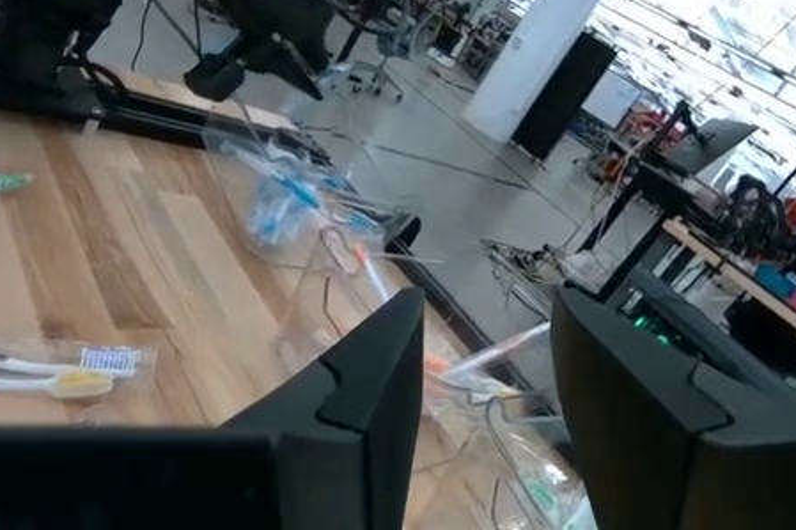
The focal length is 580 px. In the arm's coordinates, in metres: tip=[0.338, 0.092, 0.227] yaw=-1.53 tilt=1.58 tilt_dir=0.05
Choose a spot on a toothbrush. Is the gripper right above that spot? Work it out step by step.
Toothbrush: pixel (77, 385)
Spot straight below the gripper: below the picture
Gap right in the picture ≈ -0.114 m
Gap up in the picture ≈ 0.181 m
Picture right, in the arm's axes = (cos(yaw), sin(yaw)) = (cos(-1.53), sin(-1.53)) = (0.041, -0.999)
Picture up, in the arm's axes = (-sin(yaw), cos(yaw)) = (0.999, 0.041)
Move = gap right · picture right + gap up · picture up = -0.114 · (0.041, -0.999) + 0.181 · (0.999, 0.041) = (0.176, 0.121) m
Target = tip + move = (0.338, 0.092) + (0.176, 0.121) = (0.514, 0.213) m
Length of the move = √(0.176² + 0.121²) = 0.214 m
Lined up (within 0.02 m)? 0.214 ≥ 0.02, so no
